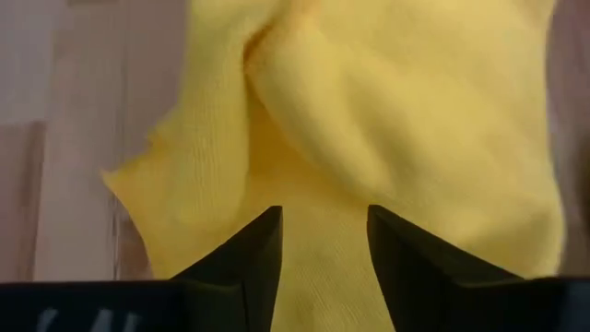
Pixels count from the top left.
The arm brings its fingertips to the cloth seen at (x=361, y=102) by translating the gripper 0.018 m right, 0.035 m up and 0.042 m forward.
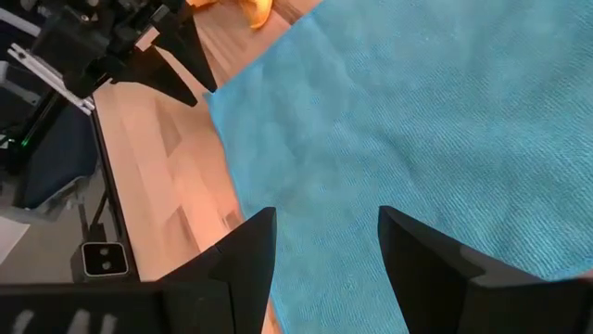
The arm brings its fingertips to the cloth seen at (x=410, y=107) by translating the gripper 0.071 m right, 0.020 m up and 0.130 m forward.
